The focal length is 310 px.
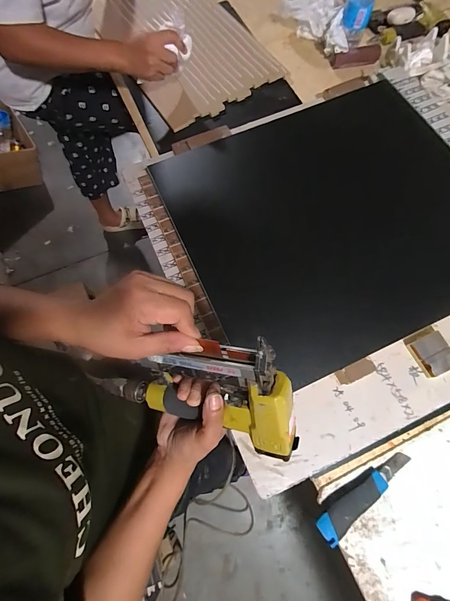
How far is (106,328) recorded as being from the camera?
0.260 m

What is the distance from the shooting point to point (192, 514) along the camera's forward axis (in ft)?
3.707

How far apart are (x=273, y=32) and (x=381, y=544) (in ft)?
3.893

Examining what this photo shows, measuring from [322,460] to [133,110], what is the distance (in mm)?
857

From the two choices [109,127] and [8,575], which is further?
[109,127]

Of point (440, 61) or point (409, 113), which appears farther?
point (440, 61)

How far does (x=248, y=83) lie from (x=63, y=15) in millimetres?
441

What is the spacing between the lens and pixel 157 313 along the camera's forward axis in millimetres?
254

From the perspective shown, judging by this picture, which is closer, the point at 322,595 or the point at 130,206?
the point at 322,595

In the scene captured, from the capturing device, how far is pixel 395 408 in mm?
501

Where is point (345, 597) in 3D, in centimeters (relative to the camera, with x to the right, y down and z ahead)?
(41.3, 102.0, 106.2)

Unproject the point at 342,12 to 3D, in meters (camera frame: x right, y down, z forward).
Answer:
(0.287, -0.702, 0.752)

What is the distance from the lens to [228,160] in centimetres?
65.9

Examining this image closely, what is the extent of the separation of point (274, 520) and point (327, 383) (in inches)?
36.47

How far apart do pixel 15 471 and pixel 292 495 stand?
47.83 inches

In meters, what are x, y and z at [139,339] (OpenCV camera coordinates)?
(-0.073, 0.034, 0.266)

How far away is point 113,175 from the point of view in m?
1.313

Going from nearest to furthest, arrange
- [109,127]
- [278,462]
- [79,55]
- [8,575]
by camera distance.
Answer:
[8,575], [278,462], [79,55], [109,127]

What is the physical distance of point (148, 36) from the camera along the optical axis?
0.619 meters

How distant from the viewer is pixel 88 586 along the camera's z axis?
1.009ft

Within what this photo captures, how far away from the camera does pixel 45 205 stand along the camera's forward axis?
5.436 ft

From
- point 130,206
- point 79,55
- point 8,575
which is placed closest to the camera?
point 8,575

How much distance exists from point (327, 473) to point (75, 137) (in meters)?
1.191
